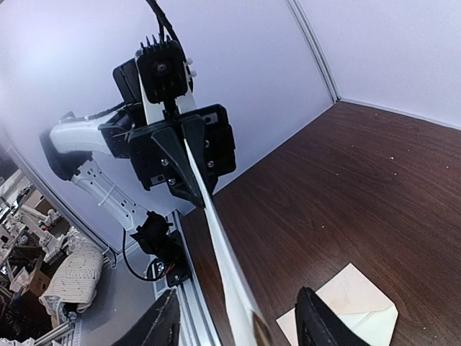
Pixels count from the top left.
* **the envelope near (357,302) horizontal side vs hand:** Right
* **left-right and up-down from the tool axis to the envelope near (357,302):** 7.5 in to the right; 8.8 in down
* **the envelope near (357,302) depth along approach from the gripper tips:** 5.5 in
